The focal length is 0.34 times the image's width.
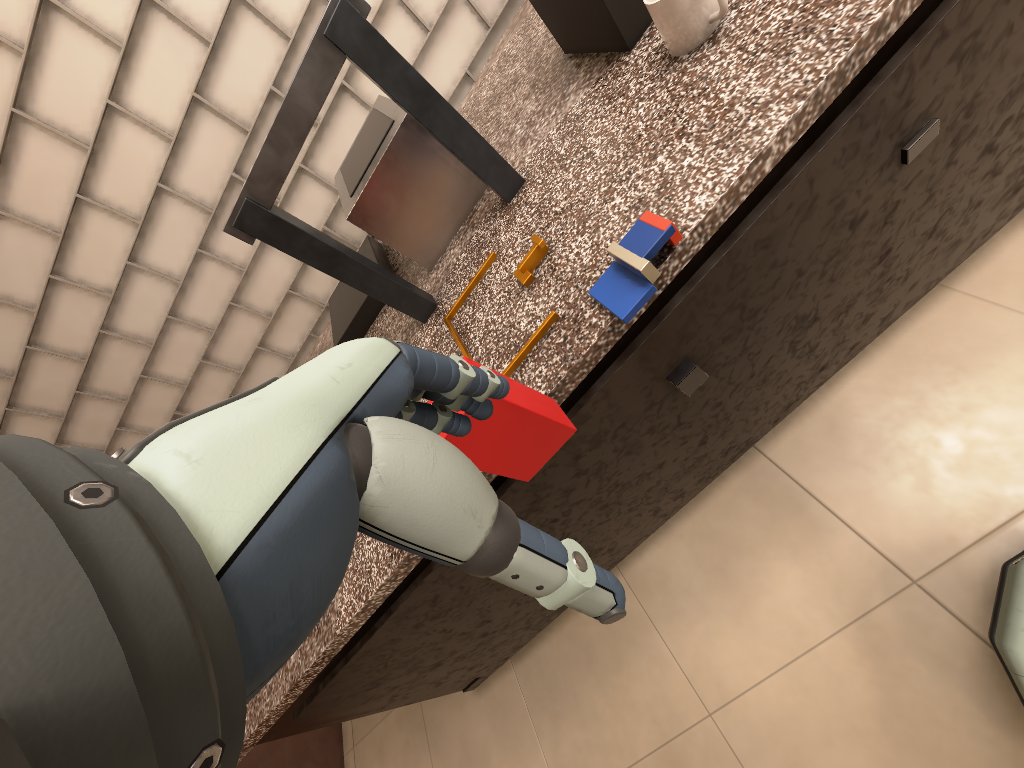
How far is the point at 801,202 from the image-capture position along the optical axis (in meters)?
0.548

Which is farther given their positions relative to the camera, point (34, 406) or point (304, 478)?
point (34, 406)

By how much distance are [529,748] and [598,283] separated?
1.603 meters

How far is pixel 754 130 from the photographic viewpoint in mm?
490

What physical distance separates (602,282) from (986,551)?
101.5 centimetres

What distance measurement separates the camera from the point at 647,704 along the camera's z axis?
112.2 cm

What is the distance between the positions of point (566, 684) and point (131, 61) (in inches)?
90.62

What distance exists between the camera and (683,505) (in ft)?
3.658

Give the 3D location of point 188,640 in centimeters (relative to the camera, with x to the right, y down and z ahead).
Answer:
(-3.3, 2.6, 3.9)

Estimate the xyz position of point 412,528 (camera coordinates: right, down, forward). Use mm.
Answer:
(-20, 30, 78)

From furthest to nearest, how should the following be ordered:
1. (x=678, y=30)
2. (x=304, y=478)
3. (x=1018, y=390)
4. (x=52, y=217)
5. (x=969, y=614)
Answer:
(x=52, y=217) > (x=1018, y=390) > (x=969, y=614) > (x=678, y=30) > (x=304, y=478)

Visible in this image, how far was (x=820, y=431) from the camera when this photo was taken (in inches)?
41.29

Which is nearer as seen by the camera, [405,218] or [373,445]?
[373,445]

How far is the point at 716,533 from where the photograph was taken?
114.2 cm

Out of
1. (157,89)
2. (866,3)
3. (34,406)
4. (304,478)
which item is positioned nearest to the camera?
(304,478)

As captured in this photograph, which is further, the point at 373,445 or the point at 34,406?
the point at 34,406

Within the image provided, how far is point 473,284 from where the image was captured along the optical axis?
846 millimetres

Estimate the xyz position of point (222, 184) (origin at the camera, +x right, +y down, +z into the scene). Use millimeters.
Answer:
(-976, -673, 1284)

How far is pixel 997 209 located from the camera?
79.1cm

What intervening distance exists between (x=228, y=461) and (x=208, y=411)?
0.020 metres

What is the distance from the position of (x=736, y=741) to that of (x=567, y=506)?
2.595 ft

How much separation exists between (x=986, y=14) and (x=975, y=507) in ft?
2.965

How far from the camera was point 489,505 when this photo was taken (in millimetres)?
89
